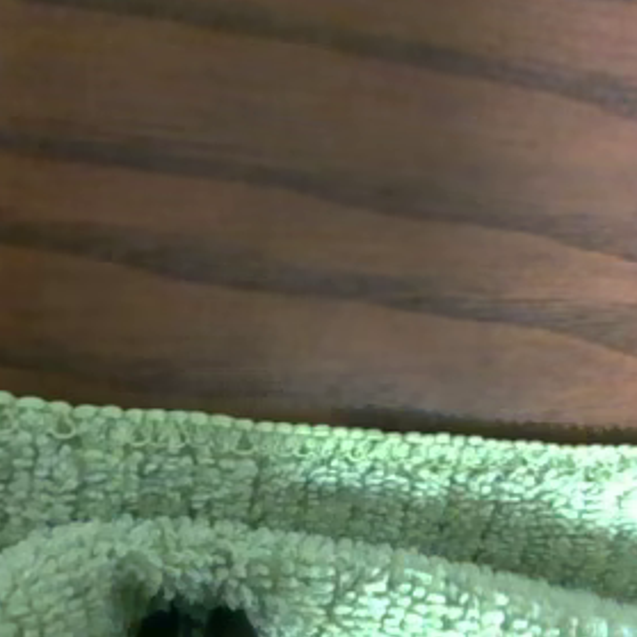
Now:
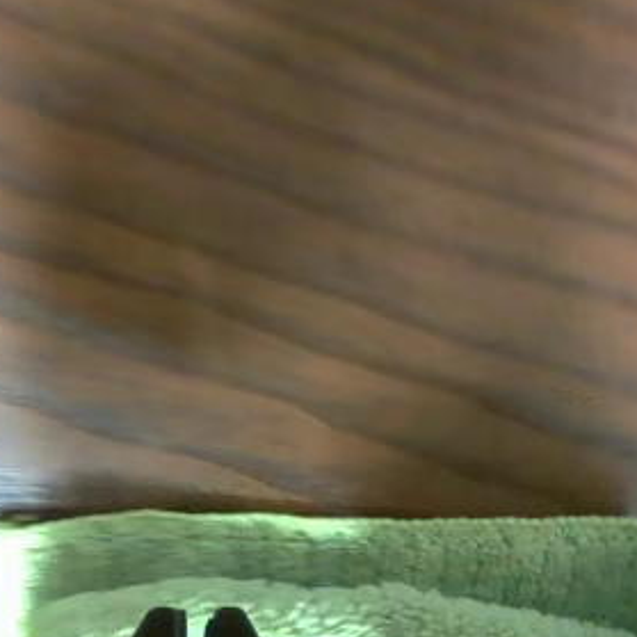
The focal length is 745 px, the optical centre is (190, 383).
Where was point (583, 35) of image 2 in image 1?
out of view
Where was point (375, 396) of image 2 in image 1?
out of view
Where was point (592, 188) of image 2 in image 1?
out of view
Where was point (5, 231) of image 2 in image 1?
out of view
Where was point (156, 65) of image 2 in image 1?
out of view
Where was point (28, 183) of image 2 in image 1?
out of view
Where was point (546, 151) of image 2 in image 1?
out of view
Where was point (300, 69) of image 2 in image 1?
out of view
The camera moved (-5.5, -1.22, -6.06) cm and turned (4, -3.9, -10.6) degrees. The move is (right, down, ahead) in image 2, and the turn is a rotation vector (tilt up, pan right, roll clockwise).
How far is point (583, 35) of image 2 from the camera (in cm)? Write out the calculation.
Same point in image 1: out of view, so can't triangulate
Depth by eye ≈ 13.0 cm
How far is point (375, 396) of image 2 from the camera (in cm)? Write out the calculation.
Same point in image 1: out of view, so can't triangulate
Depth by eye ≈ 14.1 cm
